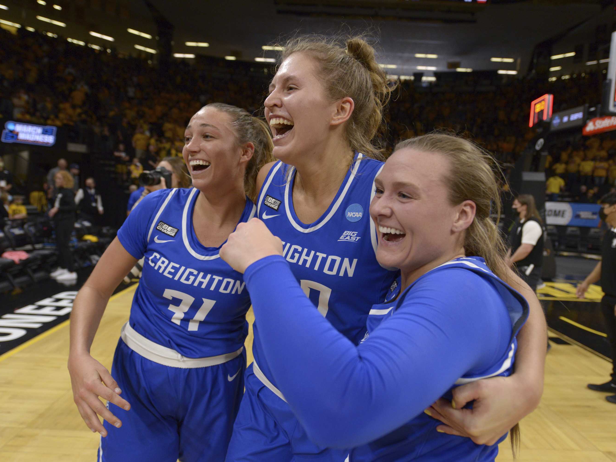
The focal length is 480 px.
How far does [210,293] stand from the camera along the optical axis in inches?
62.5

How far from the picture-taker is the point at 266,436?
138 centimetres

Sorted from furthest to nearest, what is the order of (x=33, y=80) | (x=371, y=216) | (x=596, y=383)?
(x=33, y=80), (x=596, y=383), (x=371, y=216)

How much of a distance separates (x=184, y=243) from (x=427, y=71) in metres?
22.7

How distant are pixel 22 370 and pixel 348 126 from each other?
12.7 ft

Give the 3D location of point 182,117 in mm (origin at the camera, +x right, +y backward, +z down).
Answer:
(-4651, -17547, -4194)

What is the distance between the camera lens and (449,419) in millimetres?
901

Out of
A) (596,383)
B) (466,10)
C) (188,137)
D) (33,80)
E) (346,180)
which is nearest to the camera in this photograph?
(346,180)

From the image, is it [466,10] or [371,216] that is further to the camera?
[466,10]

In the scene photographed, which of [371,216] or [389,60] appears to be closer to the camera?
[371,216]

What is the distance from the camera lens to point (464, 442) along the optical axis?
3.15 feet

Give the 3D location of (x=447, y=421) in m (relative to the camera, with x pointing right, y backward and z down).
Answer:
(0.26, -0.91, 0.36)

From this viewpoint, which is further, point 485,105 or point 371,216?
point 485,105

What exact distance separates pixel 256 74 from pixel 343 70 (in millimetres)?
20668

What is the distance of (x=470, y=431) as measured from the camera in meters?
0.88

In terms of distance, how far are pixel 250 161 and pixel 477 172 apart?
3.45ft

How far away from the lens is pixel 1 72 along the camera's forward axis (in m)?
13.6

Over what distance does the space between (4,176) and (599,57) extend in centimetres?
2075

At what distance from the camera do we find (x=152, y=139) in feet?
46.9

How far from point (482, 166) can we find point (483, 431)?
539 millimetres

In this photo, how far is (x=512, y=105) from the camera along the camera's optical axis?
19853mm

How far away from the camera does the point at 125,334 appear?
176 cm

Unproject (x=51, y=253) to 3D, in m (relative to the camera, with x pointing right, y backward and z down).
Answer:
(-4.16, -7.66, 0.36)
